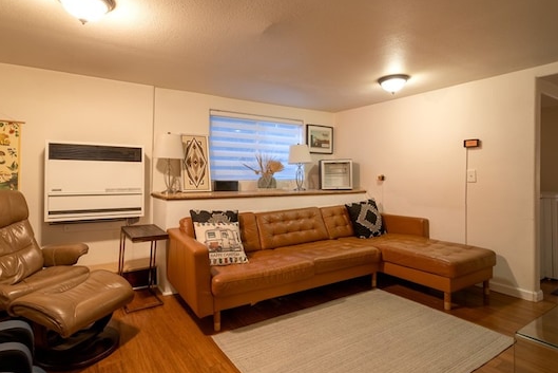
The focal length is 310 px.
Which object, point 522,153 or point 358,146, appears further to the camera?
point 358,146

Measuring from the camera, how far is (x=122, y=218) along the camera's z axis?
333 centimetres

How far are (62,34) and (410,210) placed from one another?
397cm

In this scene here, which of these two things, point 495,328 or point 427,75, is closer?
point 495,328

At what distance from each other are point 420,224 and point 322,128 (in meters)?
2.09

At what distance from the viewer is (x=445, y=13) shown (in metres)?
1.91

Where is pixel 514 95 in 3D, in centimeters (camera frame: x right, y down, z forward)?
(231, -89, 299)

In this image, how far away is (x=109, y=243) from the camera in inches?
131

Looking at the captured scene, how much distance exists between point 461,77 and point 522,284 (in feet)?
7.08

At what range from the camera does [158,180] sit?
3.57m

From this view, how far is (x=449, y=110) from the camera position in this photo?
3498 millimetres

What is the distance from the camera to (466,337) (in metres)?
2.23

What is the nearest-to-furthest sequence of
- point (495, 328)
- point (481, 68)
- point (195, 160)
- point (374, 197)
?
point (495, 328) → point (481, 68) → point (195, 160) → point (374, 197)

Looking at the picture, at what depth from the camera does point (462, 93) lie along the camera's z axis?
3.38 metres

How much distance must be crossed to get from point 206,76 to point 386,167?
2633mm

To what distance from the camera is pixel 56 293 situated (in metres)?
1.99

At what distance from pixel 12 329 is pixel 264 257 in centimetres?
187

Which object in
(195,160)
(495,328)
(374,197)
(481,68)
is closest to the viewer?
(495,328)

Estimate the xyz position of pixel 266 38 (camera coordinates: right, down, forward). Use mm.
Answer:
(-94, -1105, 2292)

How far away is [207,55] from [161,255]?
2.02 meters

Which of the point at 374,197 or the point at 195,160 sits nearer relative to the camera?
the point at 195,160

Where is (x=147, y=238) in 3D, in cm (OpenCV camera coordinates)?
(-114, 45, 266)

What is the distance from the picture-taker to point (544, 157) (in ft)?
13.8
